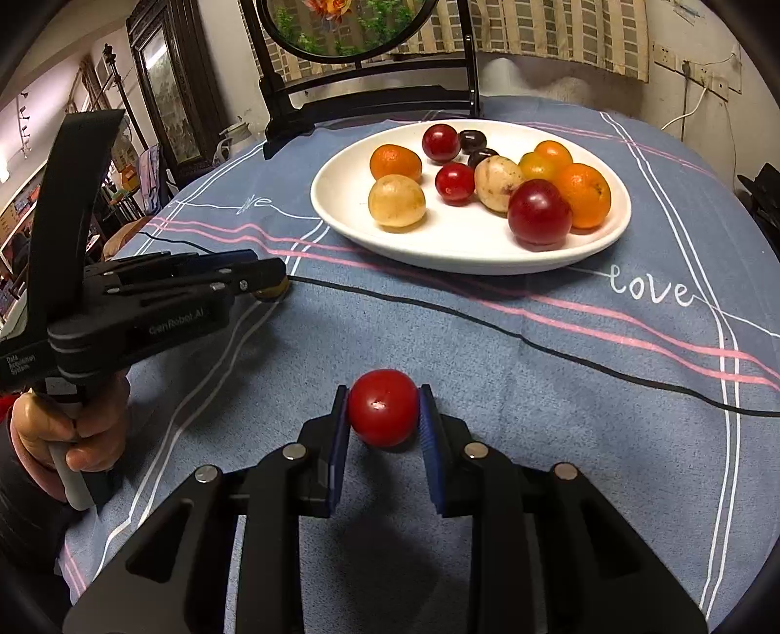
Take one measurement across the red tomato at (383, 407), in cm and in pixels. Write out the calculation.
Actual span: about 3.0 cm
Edge pixels: (383, 369), (383, 448)
Span in pixels = 448 - 369 = 79 px
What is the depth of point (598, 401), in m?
0.108
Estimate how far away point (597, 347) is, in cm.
12.4
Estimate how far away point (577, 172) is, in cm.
14.9
